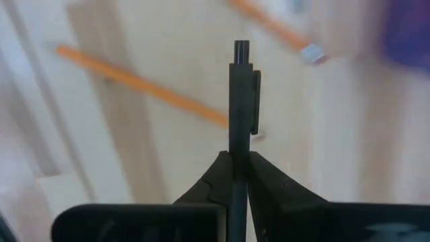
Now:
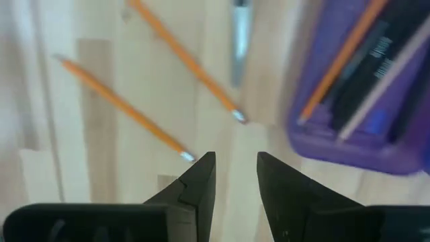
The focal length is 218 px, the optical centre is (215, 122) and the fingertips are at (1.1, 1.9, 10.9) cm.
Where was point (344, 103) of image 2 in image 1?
out of view
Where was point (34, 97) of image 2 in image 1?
[36, 110]
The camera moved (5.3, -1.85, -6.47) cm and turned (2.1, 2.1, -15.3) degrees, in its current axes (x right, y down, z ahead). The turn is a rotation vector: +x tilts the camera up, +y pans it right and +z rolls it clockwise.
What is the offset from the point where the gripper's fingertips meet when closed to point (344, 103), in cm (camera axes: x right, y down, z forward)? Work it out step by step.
In image 1: out of view, so can't triangulate
Depth ≈ 22.0 cm
Right of the camera = (x − centre x) × depth ÷ focal length = (344 − 215) × 22.0 ÷ 218 = 13.0 cm
Down from the camera = (y − centre y) × depth ÷ focal length = (103 − 122) × 22.0 ÷ 218 = -1.9 cm
Offset = (right, down, depth) − fingertips = (13.0, -1.9, 22.0) − (1.1, 1.9, 10.9) = (11.9, -3.8, 11.1) cm
Would the fingertips close on that exact spot? no
